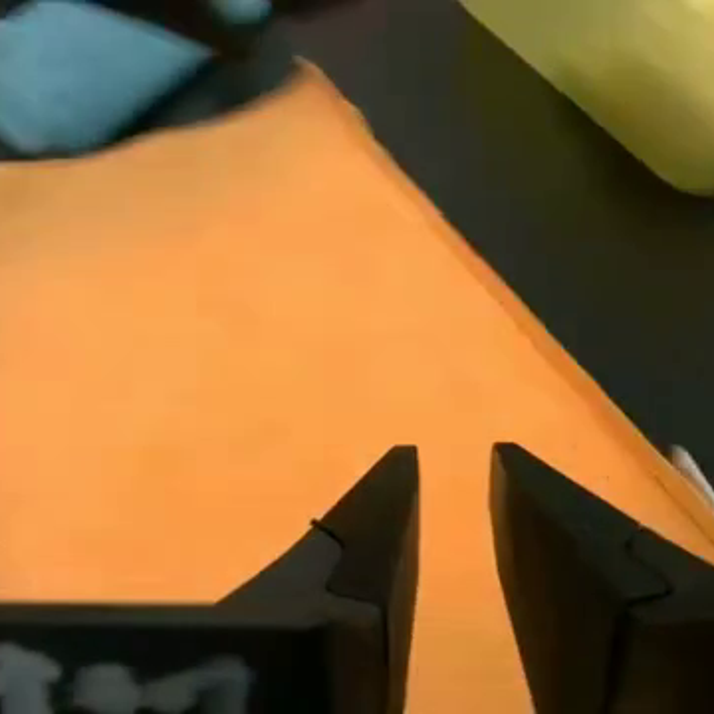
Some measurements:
Query: After a horizontal flip of this frame, like a selfie preview, where would the cloth located at column 62, row 68 appear: left or right?
Result: Right.
Query: Swinging the camera to the left, is the cloth located at column 62, row 68 lost from view later or earlier than the middle of the current shot?
Result: Later.
Query: If arms enter from the left and right edges of the photo and the nearer arm always does the grasp, should the left arm take the orange towel located at column 209, row 316?
Result: Yes.
